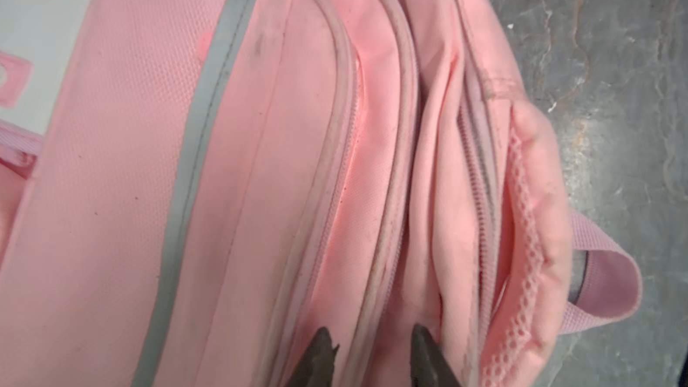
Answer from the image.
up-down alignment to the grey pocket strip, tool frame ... up by 3.4 inches
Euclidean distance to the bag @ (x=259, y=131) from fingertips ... 3.3 inches
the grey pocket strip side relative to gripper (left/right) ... left
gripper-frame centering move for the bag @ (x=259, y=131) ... left by 1.8 inches, up by 1.9 inches
